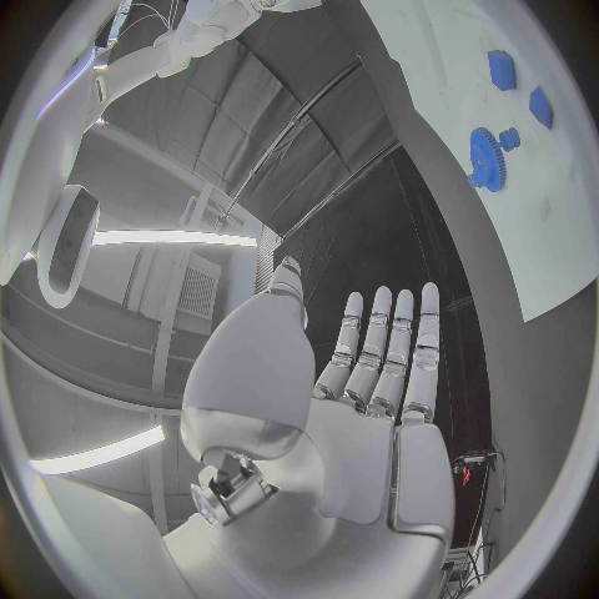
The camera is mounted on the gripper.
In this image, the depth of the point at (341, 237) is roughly 38.0 inches.
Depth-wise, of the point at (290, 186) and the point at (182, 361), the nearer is the point at (290, 186).
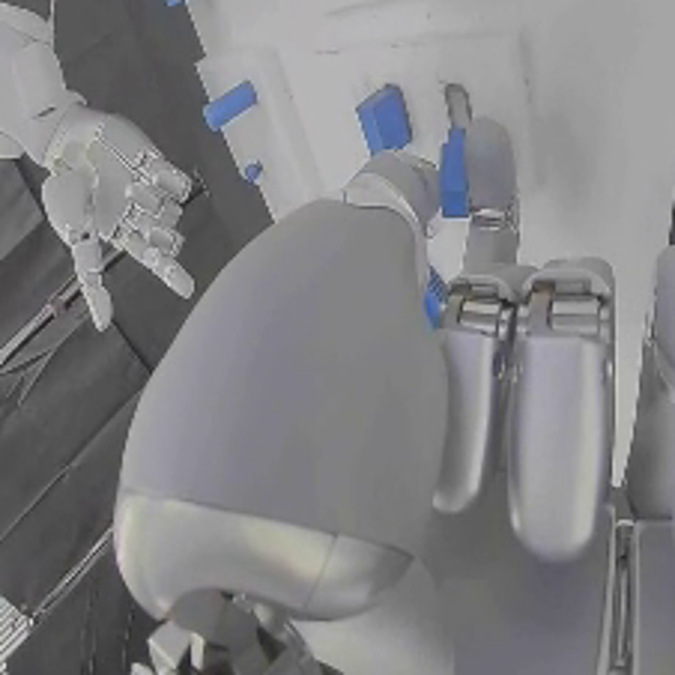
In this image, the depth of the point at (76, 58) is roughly 36.1 inches.
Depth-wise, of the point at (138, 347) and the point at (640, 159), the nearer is the point at (640, 159).
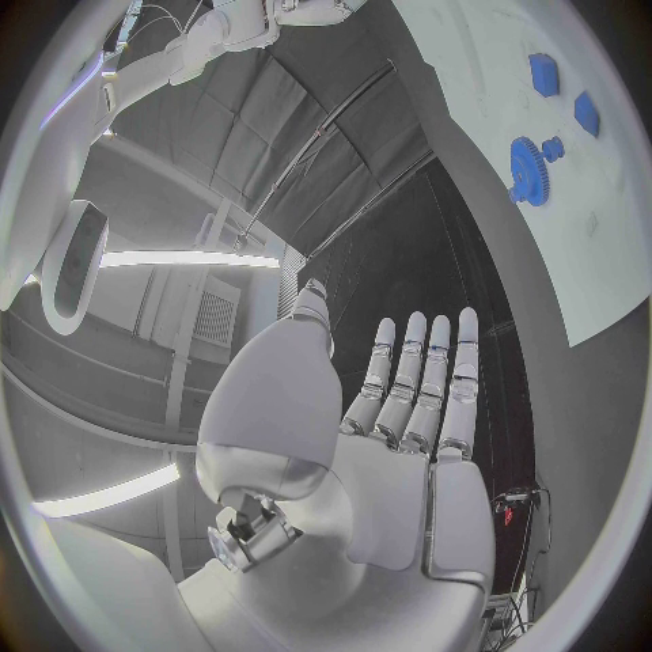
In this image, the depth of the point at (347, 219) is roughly 48.2 inches.
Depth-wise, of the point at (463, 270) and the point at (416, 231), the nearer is the point at (463, 270).
